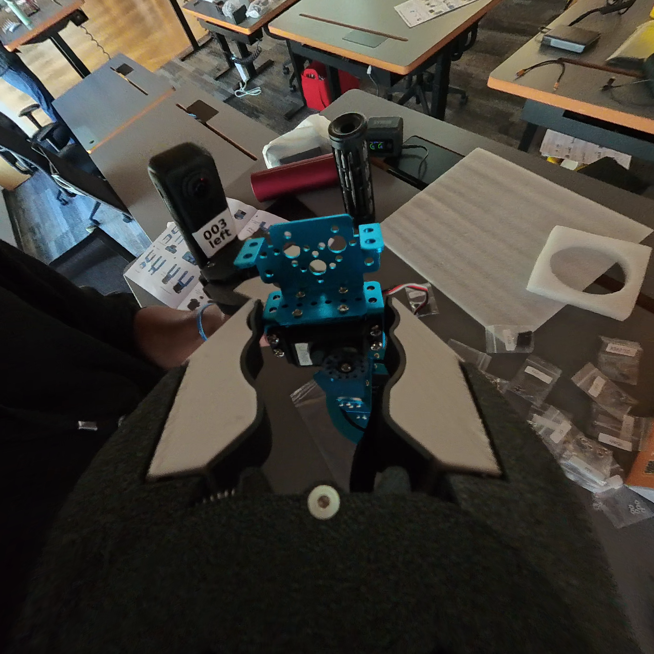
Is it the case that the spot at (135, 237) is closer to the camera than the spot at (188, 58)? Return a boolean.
true
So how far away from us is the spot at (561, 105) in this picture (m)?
0.91
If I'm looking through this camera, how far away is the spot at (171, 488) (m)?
0.06
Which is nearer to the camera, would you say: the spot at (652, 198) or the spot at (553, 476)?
spot at (553, 476)
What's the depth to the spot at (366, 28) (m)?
1.47
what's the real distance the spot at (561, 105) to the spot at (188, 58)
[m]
4.79
